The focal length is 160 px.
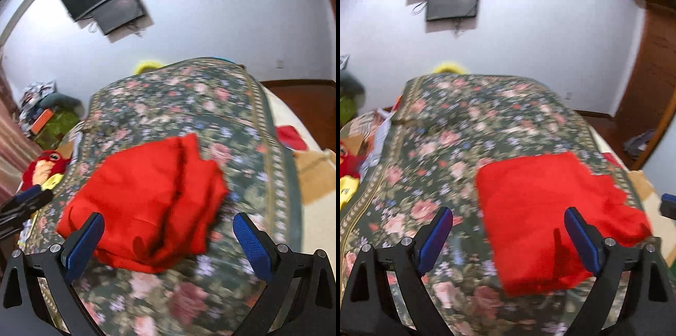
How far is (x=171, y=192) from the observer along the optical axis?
222 millimetres

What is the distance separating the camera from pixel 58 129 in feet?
4.412

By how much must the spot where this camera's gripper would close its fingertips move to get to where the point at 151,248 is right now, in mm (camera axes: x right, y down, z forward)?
(-21, 57, 43)

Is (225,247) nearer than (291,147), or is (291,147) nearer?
(225,247)

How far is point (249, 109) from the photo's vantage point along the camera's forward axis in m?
0.411

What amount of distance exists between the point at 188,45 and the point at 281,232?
143.2 cm

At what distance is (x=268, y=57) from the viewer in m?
0.985

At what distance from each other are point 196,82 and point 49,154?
0.756 m

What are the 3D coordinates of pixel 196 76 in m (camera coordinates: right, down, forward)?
(0.101, -0.320, 0.488)

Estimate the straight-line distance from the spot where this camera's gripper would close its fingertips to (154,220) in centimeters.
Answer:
6.4

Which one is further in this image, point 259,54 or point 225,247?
point 259,54

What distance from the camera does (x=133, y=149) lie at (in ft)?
1.037

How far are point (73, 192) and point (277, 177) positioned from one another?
0.602m

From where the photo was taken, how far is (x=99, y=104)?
0.630 meters

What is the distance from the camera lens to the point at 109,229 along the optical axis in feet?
0.612

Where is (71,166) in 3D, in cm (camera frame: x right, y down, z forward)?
(-40.9, -0.8, 58.4)

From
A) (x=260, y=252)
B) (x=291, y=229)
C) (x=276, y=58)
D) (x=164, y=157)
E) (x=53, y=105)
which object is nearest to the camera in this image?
(x=260, y=252)

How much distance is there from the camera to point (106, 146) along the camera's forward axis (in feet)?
1.998

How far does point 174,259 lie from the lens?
7.55 inches

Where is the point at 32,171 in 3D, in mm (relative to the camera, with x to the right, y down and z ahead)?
(-689, 13, 595)

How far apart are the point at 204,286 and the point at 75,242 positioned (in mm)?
176

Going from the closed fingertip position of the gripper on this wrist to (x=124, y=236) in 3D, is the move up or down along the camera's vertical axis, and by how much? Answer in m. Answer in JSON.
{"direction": "down", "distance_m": 0.043}

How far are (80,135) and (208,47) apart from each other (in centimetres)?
122.7

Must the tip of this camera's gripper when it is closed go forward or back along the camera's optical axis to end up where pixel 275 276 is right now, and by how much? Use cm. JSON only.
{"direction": "back", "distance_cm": 8.3}

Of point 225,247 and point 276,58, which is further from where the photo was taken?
point 276,58

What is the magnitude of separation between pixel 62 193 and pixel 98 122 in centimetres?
32.2

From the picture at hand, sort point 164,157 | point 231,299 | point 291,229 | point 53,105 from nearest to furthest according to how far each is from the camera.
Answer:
point 231,299 < point 291,229 < point 164,157 < point 53,105
